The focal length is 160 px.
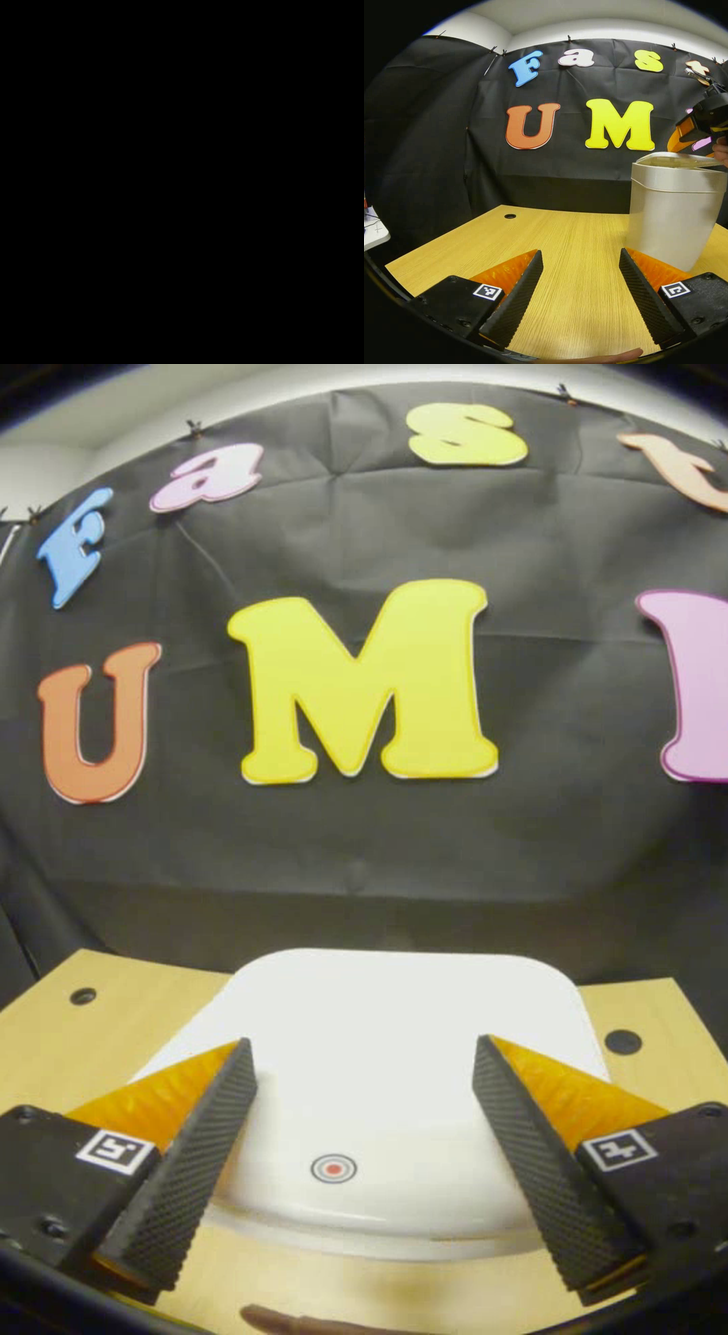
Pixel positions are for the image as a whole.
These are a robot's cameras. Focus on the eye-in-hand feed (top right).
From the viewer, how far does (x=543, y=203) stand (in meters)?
0.739

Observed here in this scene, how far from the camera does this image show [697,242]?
18.7cm

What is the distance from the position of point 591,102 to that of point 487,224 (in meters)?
0.741

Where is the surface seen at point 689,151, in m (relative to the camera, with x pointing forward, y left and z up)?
(0.501, -0.628, 0.167)

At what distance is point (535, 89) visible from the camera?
2.397 feet

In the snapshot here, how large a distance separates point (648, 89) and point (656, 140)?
0.341 meters

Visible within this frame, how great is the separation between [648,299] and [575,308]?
204 mm

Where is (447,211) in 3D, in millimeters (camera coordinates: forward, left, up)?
(712, 523, -158)

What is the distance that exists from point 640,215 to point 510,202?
0.646 m

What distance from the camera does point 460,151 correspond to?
2.470 feet

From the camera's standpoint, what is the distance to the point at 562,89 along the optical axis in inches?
27.59

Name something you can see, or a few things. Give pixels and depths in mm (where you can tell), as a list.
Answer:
- white desktop garbage bin [673, 217]: 202 mm
- small white side table [377, 234]
- wooden table [544, 242]: 421 mm

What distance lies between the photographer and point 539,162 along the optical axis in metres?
0.730

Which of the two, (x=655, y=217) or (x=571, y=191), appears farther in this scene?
(x=571, y=191)

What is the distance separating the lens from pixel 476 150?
789 mm

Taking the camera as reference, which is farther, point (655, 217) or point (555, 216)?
point (555, 216)

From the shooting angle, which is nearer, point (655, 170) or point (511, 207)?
point (655, 170)

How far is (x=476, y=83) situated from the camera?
70.6 centimetres
